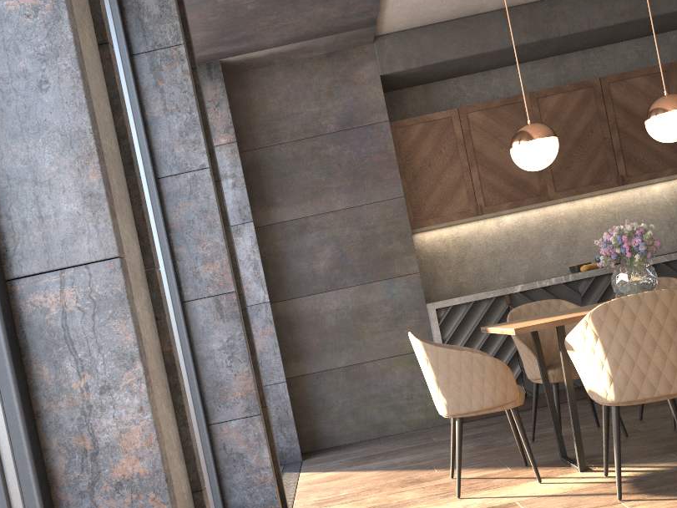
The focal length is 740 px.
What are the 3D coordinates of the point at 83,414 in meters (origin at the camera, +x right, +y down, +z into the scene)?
(-0.56, 0.35, 1.57)

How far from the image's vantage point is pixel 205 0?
4.61 meters

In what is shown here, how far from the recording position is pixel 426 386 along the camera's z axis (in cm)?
570

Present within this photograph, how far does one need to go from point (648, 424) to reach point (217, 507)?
8.53 ft

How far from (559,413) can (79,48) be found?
10.8ft

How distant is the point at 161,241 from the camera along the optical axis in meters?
3.47

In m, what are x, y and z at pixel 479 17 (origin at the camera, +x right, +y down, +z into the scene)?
(1.08, -1.80, 5.95)

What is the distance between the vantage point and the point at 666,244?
630cm

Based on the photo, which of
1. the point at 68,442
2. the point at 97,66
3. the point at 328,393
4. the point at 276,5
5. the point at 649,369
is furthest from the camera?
the point at 328,393

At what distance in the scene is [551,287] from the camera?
18.7ft

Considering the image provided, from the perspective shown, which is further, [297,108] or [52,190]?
[297,108]

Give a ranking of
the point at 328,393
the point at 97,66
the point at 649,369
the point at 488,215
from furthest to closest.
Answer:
the point at 488,215 > the point at 328,393 > the point at 649,369 > the point at 97,66

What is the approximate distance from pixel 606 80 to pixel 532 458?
364 centimetres

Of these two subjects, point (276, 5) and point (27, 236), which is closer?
point (27, 236)

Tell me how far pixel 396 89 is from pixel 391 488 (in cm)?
359

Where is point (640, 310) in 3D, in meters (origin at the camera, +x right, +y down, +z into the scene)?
(1.20, 0.23, 2.98)

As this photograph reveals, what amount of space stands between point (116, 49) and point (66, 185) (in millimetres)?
2081

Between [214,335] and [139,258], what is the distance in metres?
1.63

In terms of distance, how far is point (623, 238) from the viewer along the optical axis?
3726mm

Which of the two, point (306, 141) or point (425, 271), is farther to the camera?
point (425, 271)

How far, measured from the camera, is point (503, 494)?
3.43m

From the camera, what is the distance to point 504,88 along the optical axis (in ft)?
21.0

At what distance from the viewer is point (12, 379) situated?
1522 millimetres
